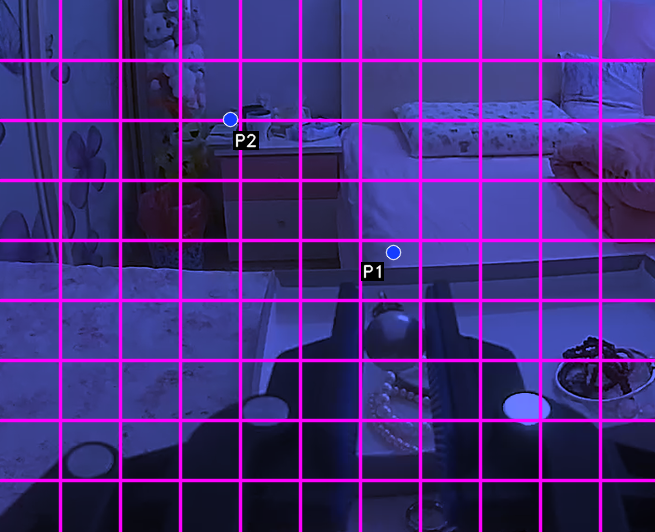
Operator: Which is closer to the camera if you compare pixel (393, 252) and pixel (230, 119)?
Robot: pixel (393, 252)
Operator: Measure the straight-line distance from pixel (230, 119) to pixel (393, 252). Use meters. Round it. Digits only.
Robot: 1.3
